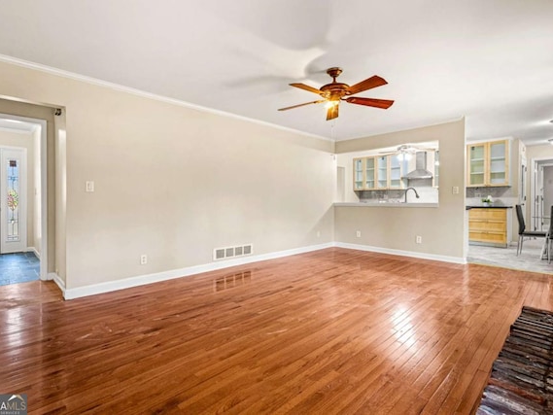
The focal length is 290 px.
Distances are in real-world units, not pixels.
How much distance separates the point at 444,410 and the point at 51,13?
3.80 m

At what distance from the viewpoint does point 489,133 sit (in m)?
6.40

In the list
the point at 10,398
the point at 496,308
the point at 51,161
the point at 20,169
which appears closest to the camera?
the point at 10,398

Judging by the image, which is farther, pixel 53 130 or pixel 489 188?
pixel 489 188

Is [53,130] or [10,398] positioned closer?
[10,398]

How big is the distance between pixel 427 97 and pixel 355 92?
1.60 meters

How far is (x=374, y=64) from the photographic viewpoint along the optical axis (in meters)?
3.11

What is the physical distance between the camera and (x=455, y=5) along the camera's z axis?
2.16 meters

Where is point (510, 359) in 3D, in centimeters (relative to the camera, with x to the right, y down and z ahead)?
(111, 72, 138)

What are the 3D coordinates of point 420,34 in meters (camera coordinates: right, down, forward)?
(1.25, -1.50, 2.54)

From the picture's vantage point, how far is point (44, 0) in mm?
2114

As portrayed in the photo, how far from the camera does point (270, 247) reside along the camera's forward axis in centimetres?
566

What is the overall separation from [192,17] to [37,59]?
193 centimetres

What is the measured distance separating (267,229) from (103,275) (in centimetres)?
282

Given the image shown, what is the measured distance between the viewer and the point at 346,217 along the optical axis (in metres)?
6.86

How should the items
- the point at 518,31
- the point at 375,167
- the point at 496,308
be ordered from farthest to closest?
the point at 375,167
the point at 496,308
the point at 518,31

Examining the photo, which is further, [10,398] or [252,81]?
[252,81]

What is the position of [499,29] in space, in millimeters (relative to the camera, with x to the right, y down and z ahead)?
(1878, -1500, 2471)

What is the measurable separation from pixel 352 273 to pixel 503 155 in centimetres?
531

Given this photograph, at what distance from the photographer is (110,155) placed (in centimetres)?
366

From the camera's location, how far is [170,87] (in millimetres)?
3781

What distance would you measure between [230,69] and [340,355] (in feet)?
9.86

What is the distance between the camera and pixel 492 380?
1.23 m
